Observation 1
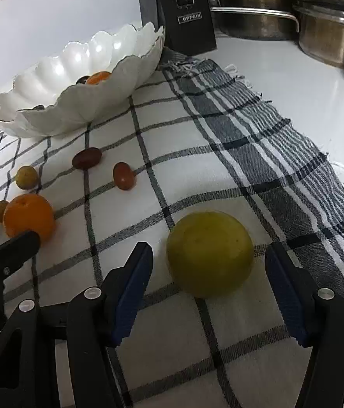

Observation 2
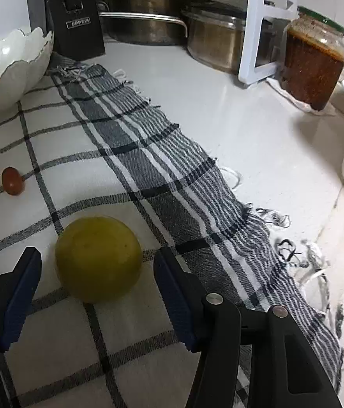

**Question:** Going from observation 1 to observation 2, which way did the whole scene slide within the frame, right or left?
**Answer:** left

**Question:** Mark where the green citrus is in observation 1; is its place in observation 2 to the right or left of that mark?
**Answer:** left

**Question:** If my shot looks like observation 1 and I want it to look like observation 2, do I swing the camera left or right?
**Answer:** right

